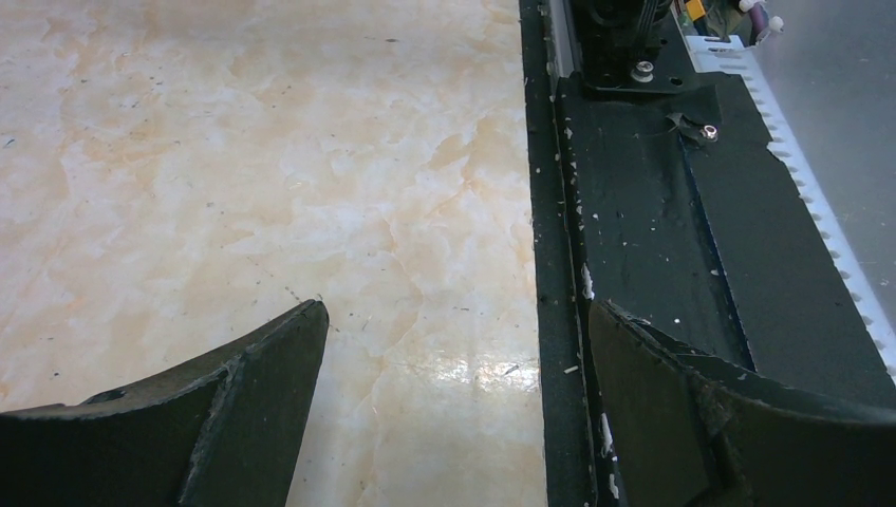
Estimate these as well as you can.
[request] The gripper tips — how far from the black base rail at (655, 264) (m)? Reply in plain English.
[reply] approx 0.109 meters
